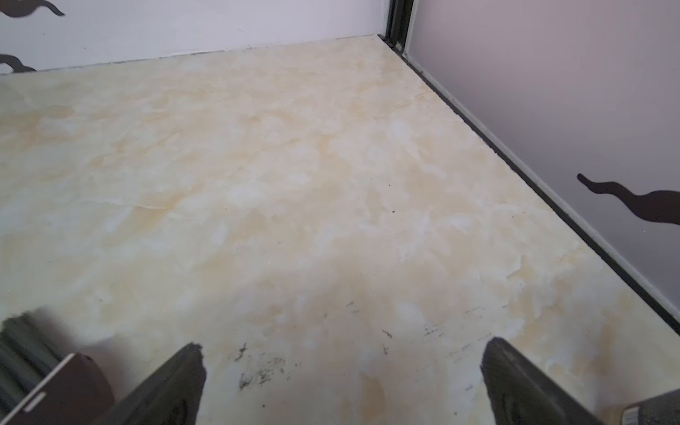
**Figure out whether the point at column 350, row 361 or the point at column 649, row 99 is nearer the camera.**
the point at column 350, row 361

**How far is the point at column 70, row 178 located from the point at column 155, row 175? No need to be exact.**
~3 in

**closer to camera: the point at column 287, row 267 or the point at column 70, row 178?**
the point at column 287, row 267

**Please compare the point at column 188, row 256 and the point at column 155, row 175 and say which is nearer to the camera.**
the point at column 188, row 256

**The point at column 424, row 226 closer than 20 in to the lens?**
yes

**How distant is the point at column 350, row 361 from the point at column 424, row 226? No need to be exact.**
~4 in

